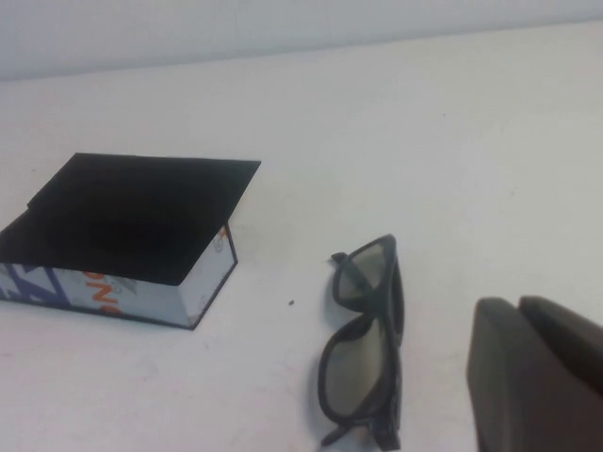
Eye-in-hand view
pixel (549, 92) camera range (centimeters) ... 55.5
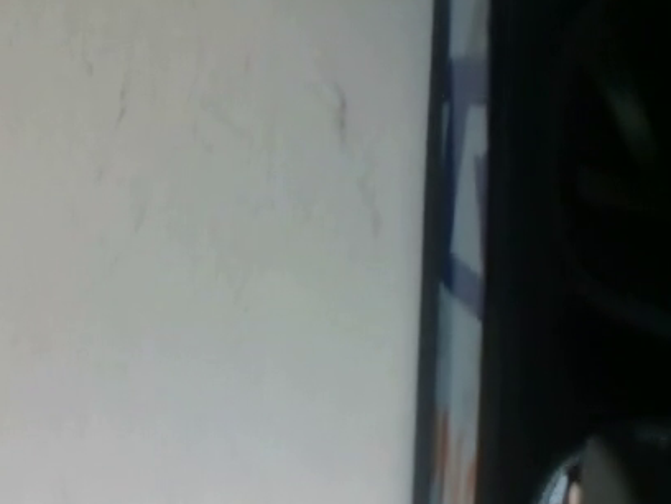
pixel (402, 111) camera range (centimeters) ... 19.2
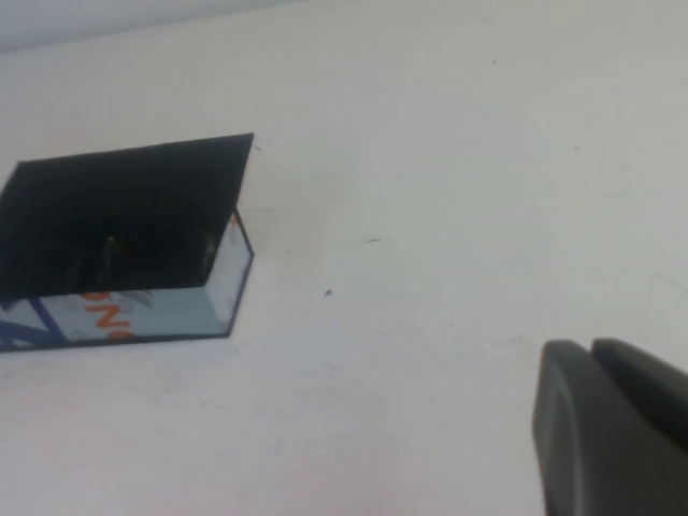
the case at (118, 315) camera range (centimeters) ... 34.4
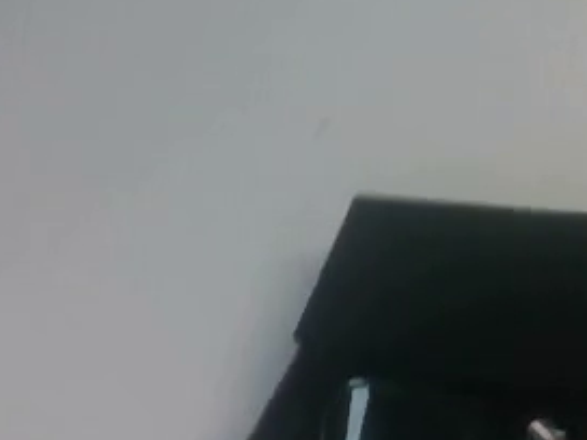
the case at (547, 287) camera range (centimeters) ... 43.3
